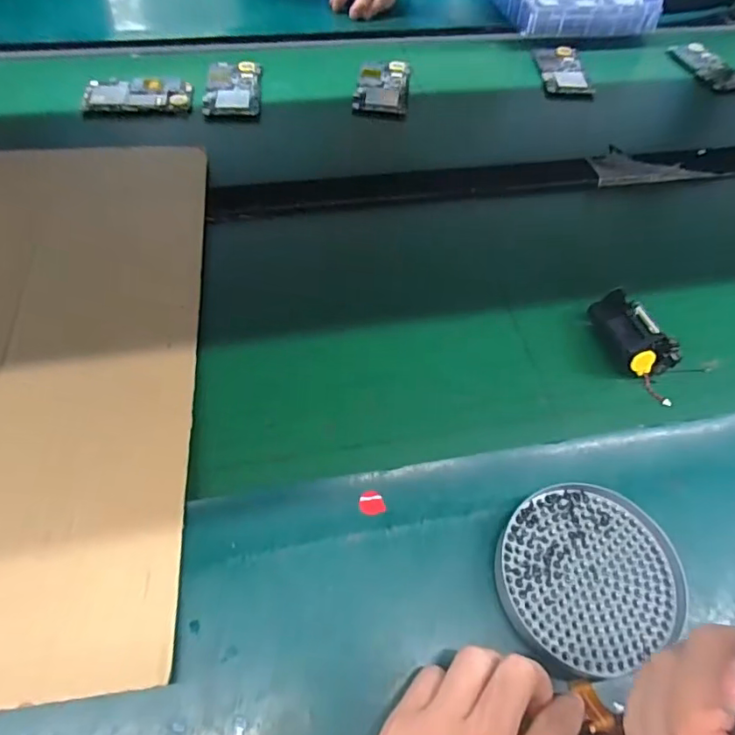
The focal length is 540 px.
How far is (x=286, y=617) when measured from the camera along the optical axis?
332 millimetres

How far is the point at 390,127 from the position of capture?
670 mm

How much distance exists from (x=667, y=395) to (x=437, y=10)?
875mm

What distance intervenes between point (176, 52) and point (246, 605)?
0.683m

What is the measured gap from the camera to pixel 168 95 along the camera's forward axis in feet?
2.102

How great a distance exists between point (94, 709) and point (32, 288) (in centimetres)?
33.8

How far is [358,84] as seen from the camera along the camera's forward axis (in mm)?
686

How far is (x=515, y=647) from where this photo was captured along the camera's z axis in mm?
329

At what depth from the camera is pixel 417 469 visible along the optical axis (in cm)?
38.3

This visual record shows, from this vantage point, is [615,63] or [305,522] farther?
[615,63]

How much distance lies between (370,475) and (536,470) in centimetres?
11.9

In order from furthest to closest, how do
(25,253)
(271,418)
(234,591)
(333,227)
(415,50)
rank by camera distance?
(415,50), (333,227), (25,253), (271,418), (234,591)

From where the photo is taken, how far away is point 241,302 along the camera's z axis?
0.500 m

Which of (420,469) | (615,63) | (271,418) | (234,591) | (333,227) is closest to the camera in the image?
(234,591)

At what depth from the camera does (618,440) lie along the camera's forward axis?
1.330ft

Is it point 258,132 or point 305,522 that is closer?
point 305,522

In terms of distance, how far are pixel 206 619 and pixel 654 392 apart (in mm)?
381

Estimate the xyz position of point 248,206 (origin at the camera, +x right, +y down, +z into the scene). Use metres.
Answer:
(-0.125, -0.168, 0.561)

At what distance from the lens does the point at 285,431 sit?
422 millimetres

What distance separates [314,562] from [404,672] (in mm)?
85

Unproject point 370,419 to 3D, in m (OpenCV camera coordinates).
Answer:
(0.003, 0.043, 0.440)

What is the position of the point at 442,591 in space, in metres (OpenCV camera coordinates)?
(0.048, 0.145, 0.346)

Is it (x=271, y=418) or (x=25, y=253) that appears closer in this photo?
(x=271, y=418)
